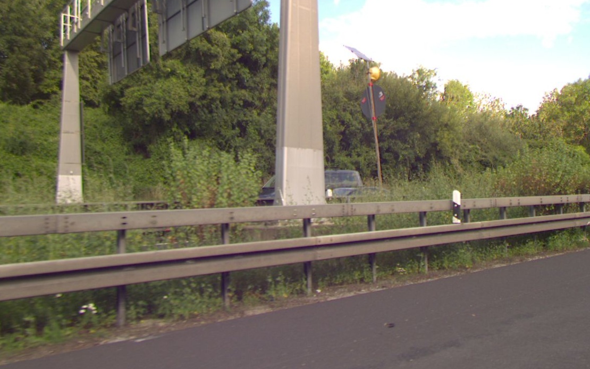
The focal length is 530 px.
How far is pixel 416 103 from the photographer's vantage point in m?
36.4

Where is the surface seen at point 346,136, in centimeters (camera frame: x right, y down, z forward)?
(348, -307, 3520)

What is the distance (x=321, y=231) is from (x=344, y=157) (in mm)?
25271

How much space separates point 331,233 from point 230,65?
75.5ft

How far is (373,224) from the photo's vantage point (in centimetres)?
919

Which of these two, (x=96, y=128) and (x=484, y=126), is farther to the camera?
(x=484, y=126)

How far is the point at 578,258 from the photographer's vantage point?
9.57 meters

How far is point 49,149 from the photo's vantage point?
84.1ft

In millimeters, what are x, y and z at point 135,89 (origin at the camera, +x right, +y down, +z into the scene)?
(-8079, -4658, 26814)

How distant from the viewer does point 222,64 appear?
27694mm

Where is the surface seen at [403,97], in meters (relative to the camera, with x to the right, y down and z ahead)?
(7.80, -6.00, 37.52)

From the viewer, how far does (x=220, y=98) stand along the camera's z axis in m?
28.9

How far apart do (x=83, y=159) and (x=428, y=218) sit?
21.2 m

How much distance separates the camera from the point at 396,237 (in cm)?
807

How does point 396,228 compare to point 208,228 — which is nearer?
point 208,228

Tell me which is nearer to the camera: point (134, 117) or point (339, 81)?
point (134, 117)

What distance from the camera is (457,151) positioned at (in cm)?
4148

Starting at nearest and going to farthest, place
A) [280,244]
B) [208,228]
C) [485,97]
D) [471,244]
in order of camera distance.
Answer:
[280,244] < [208,228] < [471,244] < [485,97]

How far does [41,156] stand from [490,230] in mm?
22144

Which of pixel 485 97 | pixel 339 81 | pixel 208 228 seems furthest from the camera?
pixel 485 97

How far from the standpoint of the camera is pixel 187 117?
2857 cm

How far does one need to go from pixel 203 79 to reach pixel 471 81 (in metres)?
56.7

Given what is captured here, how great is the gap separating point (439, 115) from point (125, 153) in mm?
22141
